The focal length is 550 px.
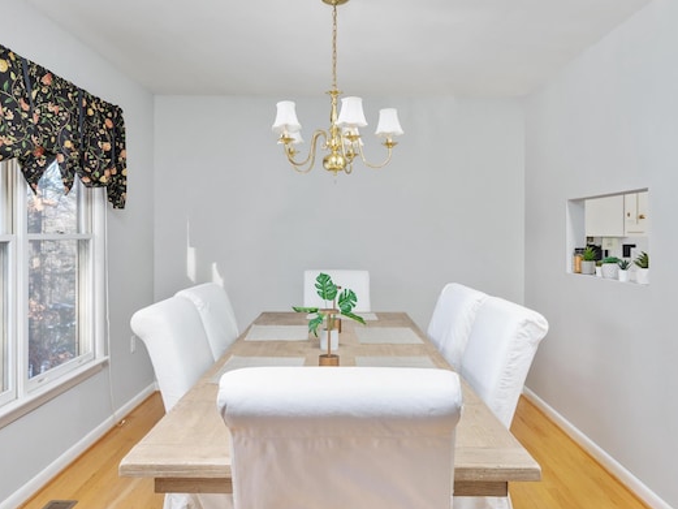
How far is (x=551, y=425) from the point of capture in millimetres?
3842

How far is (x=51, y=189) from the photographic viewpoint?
9.94ft

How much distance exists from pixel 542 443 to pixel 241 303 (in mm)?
2485

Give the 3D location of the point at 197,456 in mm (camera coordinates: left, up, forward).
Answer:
(347, -493, 1350)

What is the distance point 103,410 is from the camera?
357 centimetres

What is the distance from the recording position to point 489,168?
15.2 ft

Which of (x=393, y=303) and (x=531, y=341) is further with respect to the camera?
(x=393, y=303)

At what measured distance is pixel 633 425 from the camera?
9.47ft

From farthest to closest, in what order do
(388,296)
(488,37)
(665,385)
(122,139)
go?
(388,296), (122,139), (488,37), (665,385)

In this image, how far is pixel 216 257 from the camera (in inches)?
181

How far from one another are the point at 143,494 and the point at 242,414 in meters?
2.05

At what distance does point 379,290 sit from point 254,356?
2358mm

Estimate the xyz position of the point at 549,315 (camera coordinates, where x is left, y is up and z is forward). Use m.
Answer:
(-1.54, -0.45, 4.05)

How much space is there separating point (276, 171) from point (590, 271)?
2.50 metres

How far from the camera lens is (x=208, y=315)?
265 centimetres

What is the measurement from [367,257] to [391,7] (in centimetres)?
227

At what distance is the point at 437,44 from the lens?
3.30 meters

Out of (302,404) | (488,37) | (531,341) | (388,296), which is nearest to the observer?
(302,404)

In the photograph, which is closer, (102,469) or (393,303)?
(102,469)

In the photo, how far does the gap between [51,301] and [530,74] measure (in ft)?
11.4

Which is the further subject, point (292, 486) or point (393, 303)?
point (393, 303)

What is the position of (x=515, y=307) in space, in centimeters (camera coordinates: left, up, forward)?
(-64, -19, 199)

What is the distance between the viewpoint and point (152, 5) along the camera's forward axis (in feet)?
8.90
